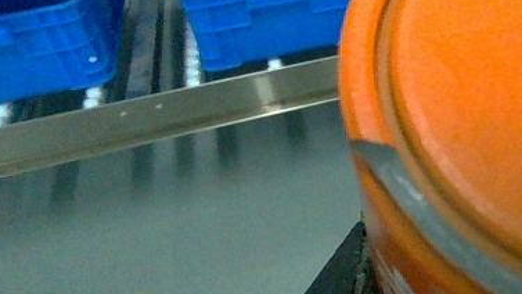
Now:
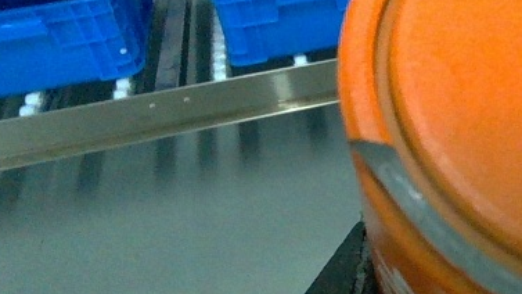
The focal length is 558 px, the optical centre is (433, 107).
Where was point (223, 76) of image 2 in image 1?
[196, 82]
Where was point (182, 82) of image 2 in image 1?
[154, 89]
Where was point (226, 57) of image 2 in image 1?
[199, 63]
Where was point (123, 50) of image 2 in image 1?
[93, 58]
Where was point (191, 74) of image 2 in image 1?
[164, 80]
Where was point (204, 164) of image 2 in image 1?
[181, 170]
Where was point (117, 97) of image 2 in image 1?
[87, 106]
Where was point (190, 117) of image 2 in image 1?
[164, 124]
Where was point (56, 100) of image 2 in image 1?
[23, 111]
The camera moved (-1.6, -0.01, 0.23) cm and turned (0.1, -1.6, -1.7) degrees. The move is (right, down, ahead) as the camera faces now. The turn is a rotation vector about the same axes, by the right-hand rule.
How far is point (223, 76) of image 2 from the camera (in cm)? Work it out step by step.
Same point in image 1: (196, 82)
Lens distortion: small
Corrected for the turn = (196, 82) rotated by (-0.1, 1.6, 1.7) degrees = (215, 77)
Shift in x = 215 − 223 = -8 px, too small to triangulate
Depth by eye ≈ 100.1 cm
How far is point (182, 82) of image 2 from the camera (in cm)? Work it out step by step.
Same point in image 1: (154, 89)
Lens distortion: small
Corrected for the turn = (154, 89) rotated by (-0.1, 1.6, 1.7) degrees = (174, 82)
Shift in x = 174 − 182 = -8 px, too small to triangulate
Depth by eye ≈ 98.8 cm
